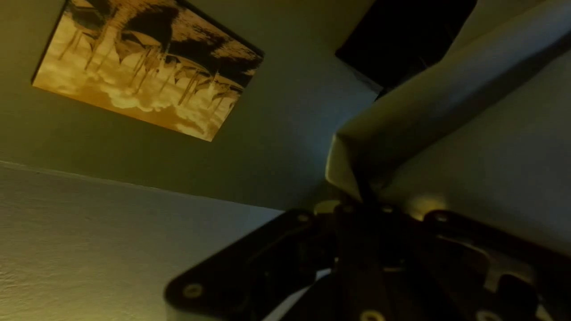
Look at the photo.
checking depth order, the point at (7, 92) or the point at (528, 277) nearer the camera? The point at (528, 277)
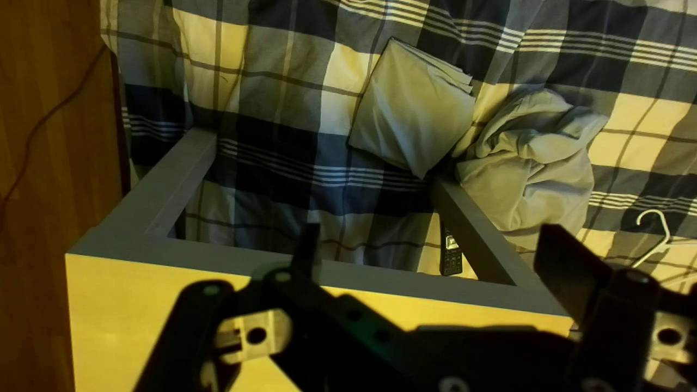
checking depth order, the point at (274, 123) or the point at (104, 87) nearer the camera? The point at (274, 123)
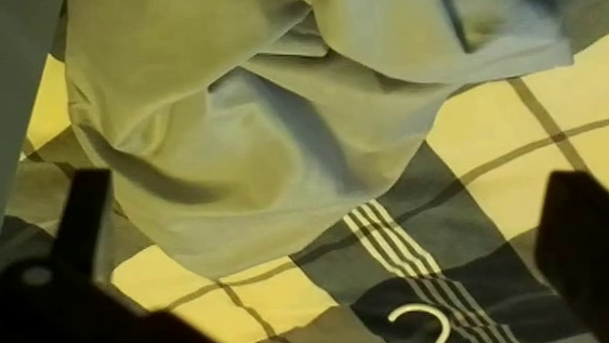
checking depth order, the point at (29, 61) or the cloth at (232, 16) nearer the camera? The point at (29, 61)
